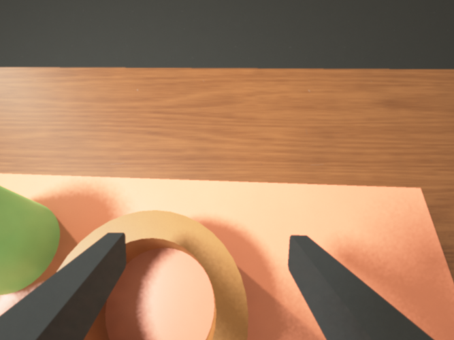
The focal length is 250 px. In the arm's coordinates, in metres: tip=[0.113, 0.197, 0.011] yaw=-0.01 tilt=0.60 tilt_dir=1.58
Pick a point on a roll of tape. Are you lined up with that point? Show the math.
Roll of tape: pixel (200, 245)
Spot straight below the gripper: (207, 256)
Error right in the image ≈ -0.005 m
Error up in the image ≈ 0.006 m
Image right, in the arm's axes = (cos(yaw), sin(yaw)) = (cos(-0.01), sin(-0.01)) = (1.000, -0.010)
Image up, in the arm's axes = (-sin(yaw), cos(yaw)) = (0.010, 1.000)
Move = error right * image right + error up * image up = -0.005 * (1.000, -0.010) + 0.006 * (0.010, 1.000) = (-0.005, 0.006) m
Target = tip + move = (0.113, 0.197) + (-0.005, 0.006) = (0.108, 0.203) m
Length of the move = sqrt((-0.005)^2 + 0.006^2) = 0.008 m
Lined up (within 0.02 m)? 0.008 < 0.02, so yes
